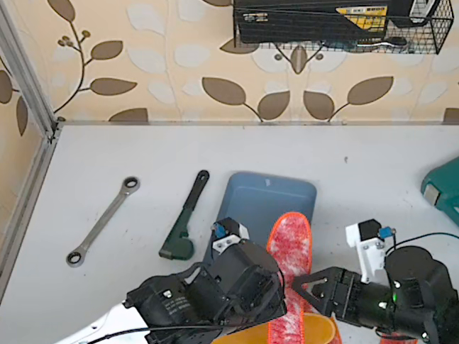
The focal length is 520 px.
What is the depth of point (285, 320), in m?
0.766
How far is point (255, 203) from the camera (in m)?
1.085
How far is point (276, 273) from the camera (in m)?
0.584
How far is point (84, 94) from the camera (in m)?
1.202
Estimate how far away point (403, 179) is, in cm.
111.9
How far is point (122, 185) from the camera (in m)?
1.113
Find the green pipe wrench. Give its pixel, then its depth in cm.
(179, 245), 101.1 cm
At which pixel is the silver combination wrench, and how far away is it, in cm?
(76, 259), 100.0 cm
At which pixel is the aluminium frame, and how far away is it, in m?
(38, 111), 1.206 m
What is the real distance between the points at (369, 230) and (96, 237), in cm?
56.9
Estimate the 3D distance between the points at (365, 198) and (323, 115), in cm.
26.0
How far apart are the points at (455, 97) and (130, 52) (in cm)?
73.3
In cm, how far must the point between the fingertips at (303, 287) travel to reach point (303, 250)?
5.6
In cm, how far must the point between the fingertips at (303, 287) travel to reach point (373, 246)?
12.5
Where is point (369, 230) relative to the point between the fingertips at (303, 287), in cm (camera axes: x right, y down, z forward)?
9.1, -9.0, -4.0
